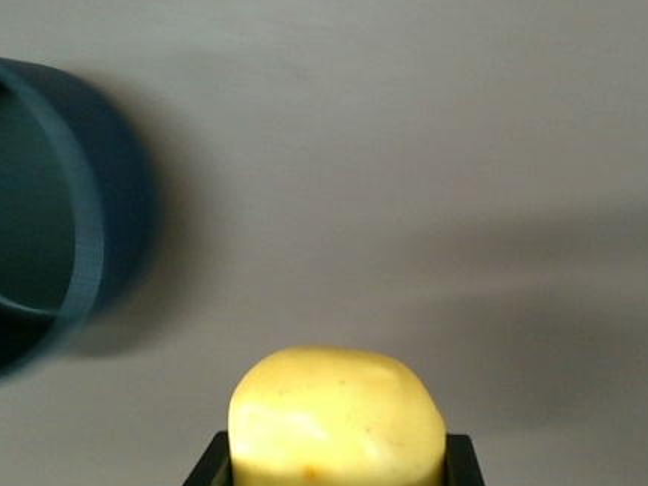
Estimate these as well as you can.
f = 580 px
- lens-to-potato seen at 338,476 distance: 132mm.
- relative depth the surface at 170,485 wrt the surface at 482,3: 91mm.
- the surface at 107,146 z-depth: 321mm.
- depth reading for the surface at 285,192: 350mm.
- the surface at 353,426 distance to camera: 135mm.
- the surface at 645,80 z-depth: 301mm.
